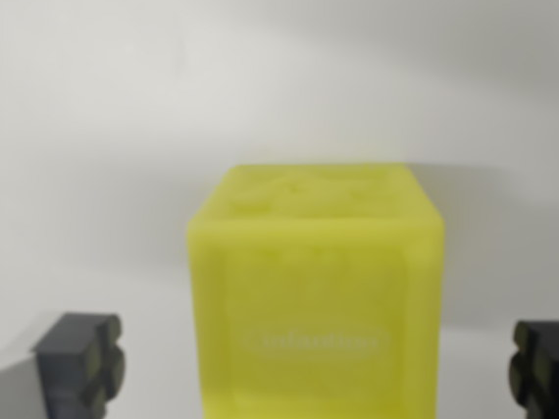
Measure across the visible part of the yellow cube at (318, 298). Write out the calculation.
True size: about 5.7 cm
Edges: (193, 298), (439, 298)
Size in the image = 439 - 193 = 246 px
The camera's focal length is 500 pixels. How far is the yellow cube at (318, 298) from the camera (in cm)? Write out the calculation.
Depth = focal length * true size / size in the image = 500 * 5.7 / 246 = 11.6 cm
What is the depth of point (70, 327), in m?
0.095
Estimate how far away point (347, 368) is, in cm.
11.7
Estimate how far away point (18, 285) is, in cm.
16.4
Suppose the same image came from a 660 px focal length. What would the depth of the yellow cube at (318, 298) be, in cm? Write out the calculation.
Depth = focal length * true size / size in the image = 660 * 5.7 / 246 = 15.3 cm
